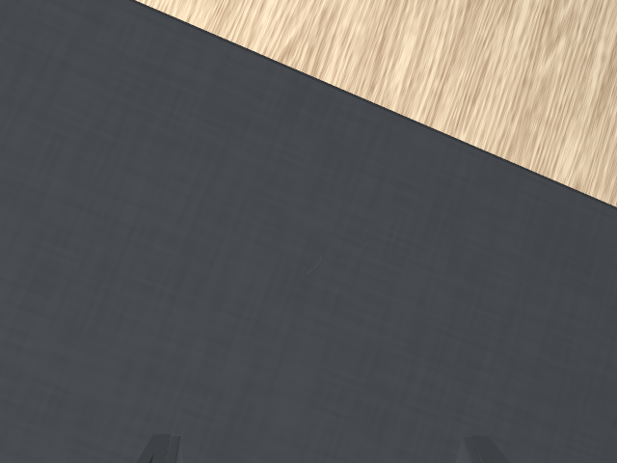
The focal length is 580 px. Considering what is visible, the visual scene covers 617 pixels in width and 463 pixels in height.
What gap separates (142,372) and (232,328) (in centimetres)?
3.3

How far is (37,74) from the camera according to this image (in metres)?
0.193

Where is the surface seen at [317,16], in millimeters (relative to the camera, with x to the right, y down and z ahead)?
(15, -368, 1007)

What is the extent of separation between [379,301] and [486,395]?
0.052 metres

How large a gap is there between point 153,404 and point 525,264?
0.144 metres

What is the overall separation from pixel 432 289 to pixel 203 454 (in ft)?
0.322

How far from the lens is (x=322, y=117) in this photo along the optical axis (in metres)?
0.213

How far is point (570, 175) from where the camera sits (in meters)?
1.080

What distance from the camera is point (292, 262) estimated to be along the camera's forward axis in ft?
0.672

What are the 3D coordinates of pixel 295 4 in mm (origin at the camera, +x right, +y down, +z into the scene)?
(-23, -388, 1001)

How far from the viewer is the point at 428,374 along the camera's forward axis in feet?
0.693

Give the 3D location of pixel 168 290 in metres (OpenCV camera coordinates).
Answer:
(-0.047, 0.020, 0.194)

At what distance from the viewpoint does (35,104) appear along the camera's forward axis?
192 millimetres

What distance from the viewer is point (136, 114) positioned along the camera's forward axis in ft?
0.652

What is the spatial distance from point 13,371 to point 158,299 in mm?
50

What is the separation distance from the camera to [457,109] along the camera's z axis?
104.5 cm

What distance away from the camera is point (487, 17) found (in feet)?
3.539
